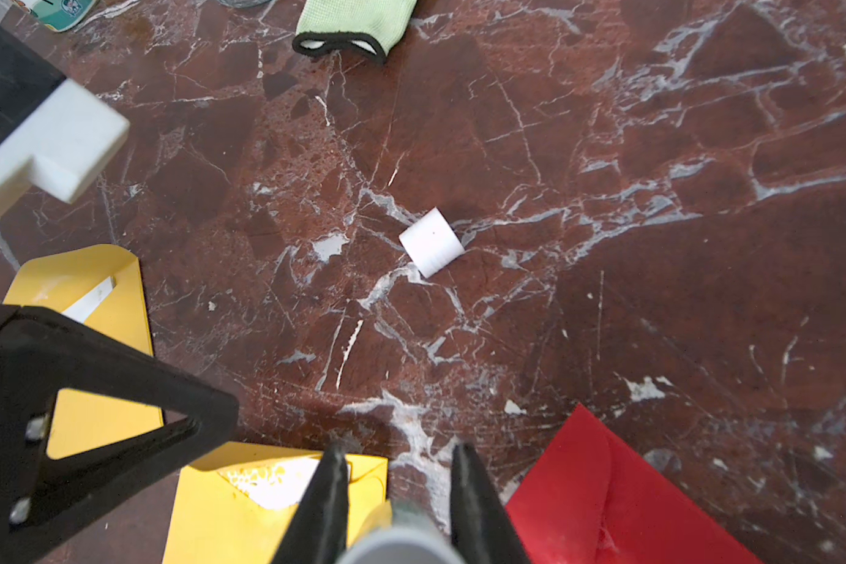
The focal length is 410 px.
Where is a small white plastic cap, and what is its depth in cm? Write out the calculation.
Pixel: (430, 242)
Edge pixels: (415, 222), (446, 265)
Span in the image = √((446 − 415)² + (265 − 222)²) = 53 px
True span ≈ 2.3 cm
Distance from the camera = focal length × true span / span in the image = 410 × 2.3 / 53 = 17.8 cm
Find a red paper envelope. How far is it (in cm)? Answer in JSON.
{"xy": [617, 515], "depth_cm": 14.5}
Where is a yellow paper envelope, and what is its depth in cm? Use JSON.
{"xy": [235, 522], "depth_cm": 18.9}
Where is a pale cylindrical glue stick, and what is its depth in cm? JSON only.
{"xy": [398, 556], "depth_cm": 6.6}
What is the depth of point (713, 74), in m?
0.196
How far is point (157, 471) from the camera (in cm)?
14.6
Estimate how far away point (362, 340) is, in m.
0.203
